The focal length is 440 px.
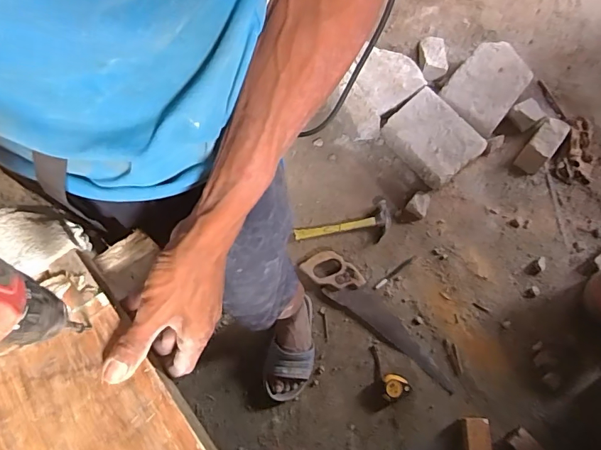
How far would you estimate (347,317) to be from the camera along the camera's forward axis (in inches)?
47.68

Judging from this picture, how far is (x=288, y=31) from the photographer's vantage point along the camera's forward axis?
31.6 cm

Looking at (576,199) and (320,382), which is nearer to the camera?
(320,382)

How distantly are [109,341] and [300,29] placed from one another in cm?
28.7

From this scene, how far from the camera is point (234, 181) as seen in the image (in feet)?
1.11

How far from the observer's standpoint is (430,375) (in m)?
1.16

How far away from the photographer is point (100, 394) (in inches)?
13.73

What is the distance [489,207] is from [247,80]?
1195mm

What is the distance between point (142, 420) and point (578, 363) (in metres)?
1.27

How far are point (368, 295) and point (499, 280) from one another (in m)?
0.38

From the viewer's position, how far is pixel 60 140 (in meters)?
0.30

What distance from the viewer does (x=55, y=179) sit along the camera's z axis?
348 millimetres

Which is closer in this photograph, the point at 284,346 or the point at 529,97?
the point at 284,346

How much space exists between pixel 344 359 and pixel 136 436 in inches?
34.87

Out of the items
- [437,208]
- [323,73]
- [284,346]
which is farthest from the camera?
[437,208]

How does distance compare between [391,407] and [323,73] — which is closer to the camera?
[323,73]

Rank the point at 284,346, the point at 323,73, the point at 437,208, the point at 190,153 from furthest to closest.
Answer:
the point at 437,208 → the point at 284,346 → the point at 190,153 → the point at 323,73

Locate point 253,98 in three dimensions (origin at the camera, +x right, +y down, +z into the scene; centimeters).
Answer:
(-3.6, -9.5, 33.1)

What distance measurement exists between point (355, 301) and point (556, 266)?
0.59 meters

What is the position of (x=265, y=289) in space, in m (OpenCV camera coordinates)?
(-0.048, 0.090, 0.607)

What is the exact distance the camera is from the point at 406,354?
1168 mm

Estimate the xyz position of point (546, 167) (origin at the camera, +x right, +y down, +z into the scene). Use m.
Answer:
(0.782, -0.182, 1.399)

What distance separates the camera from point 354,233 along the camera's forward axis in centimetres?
130.3
